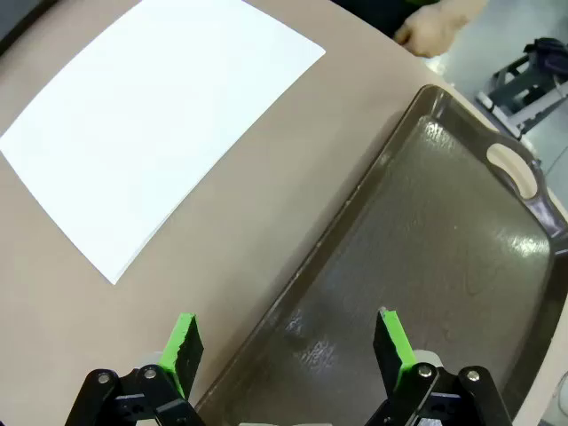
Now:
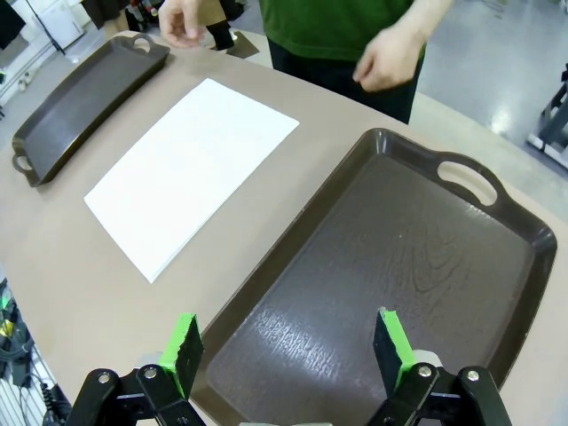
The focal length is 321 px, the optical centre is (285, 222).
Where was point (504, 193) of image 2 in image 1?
[544, 191]
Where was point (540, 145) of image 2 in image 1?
[489, 105]
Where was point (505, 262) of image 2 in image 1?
[535, 261]
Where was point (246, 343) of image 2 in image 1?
[276, 370]
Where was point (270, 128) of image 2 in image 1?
[285, 52]
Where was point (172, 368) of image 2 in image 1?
on the gripper
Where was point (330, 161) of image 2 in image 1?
[371, 115]
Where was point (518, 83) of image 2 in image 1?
[475, 41]
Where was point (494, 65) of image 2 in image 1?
hidden
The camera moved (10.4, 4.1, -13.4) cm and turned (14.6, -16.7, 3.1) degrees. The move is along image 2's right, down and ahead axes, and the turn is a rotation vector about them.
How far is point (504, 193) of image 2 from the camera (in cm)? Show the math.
Same point in image 1: (544, 191)
Lens distortion: too large to triangulate
Depth ≈ 32.2 cm
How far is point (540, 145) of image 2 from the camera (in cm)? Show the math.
Same point in image 1: (489, 105)
Lens distortion: too large to triangulate
Depth ≈ 137.9 cm
